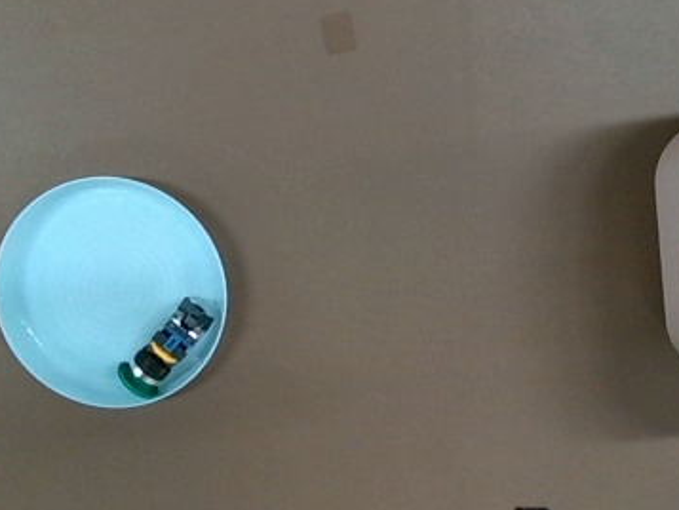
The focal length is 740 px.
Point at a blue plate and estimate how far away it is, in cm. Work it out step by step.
Position in the image: (97, 263)
Opposite edges: (110, 177), (110, 406)
Size in pixels = 406 - 177 = 229 px
Actual size ≈ 18.2 cm
Distance = focal length × actual size / size in pixels = 740 × 18.2 / 229 = 58.8 cm
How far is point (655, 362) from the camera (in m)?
0.591
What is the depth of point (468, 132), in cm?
56.9
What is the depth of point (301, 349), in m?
0.597
